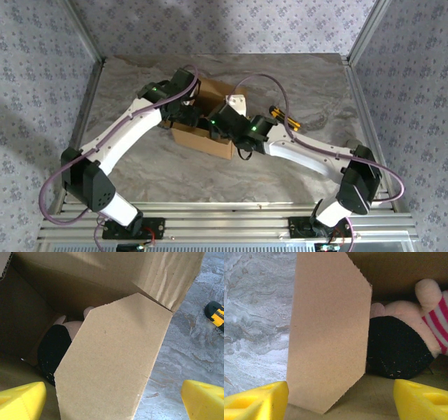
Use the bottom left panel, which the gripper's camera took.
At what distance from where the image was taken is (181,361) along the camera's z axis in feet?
0.875

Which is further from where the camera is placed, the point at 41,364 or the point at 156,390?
the point at 156,390

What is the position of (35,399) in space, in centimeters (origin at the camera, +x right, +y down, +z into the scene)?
(-4.2, 3.5, 7.4)

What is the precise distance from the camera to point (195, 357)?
26.6 centimetres

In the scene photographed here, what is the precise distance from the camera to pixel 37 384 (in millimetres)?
76

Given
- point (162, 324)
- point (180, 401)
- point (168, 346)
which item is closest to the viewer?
point (162, 324)

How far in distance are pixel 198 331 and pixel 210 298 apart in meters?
0.088

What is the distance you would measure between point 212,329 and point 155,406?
19.4cm

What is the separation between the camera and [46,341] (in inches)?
8.19

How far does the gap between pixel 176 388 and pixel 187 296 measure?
203 mm

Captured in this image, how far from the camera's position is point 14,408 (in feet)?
0.191

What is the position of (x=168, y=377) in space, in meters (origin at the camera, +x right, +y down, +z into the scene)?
(0.108, 0.079, 0.260)

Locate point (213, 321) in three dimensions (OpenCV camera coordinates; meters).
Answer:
(0.205, -0.030, 0.276)

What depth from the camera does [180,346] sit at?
275 mm

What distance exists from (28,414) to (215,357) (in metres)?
0.311

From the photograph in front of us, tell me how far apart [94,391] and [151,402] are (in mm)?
196

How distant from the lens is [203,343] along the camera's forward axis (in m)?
0.273

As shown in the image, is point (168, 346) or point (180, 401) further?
point (168, 346)

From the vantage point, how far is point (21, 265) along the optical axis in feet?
0.537

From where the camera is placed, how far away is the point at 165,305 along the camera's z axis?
4.38 inches

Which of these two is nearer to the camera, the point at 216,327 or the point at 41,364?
the point at 41,364

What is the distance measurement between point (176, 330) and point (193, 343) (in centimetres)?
4.1

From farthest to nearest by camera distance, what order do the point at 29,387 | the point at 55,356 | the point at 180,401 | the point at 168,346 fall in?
the point at 168,346
the point at 180,401
the point at 55,356
the point at 29,387
